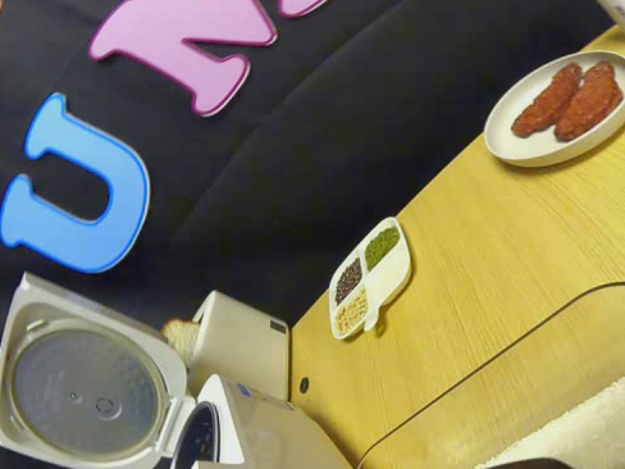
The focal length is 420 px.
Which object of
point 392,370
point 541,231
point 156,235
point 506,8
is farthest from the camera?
point 156,235

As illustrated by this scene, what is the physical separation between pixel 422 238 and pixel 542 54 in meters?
0.427

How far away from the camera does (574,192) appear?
1.018 feet

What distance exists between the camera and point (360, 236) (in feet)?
2.329

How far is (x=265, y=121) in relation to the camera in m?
0.618

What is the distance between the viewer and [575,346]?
22.4 cm

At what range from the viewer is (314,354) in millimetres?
583

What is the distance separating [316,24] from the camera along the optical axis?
21.65 inches

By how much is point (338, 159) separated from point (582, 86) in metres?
0.382

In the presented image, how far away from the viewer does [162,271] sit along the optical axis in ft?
2.399

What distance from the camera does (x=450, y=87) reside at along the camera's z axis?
1.932 ft

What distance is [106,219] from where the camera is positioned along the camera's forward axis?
67.0 centimetres

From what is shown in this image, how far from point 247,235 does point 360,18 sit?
434 mm

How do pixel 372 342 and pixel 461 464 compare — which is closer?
pixel 461 464

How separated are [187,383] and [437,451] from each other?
33.6cm

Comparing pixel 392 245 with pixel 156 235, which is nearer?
pixel 392 245

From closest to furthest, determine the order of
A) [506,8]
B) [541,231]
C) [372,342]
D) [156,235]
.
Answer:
1. [541,231]
2. [372,342]
3. [506,8]
4. [156,235]

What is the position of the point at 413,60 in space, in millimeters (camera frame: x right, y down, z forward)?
(131, -309, 572)

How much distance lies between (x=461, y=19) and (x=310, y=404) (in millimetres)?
680

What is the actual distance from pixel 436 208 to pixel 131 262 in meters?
0.547

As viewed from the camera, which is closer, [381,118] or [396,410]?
[396,410]

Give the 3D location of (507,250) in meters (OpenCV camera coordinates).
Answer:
(0.178, 0.014, 0.346)

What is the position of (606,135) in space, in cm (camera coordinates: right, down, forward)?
(25.7, -11.8, 29.8)
